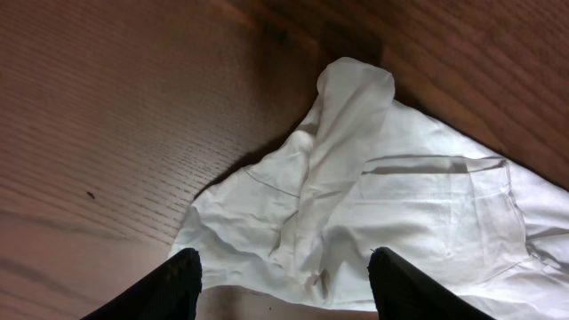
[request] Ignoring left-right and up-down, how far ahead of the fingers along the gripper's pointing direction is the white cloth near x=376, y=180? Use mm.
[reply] 114 mm
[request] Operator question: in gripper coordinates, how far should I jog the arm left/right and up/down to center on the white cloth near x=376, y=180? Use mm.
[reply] 67 mm right, 35 mm down
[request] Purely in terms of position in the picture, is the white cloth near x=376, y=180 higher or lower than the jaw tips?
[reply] higher
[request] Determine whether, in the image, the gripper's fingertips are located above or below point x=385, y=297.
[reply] above
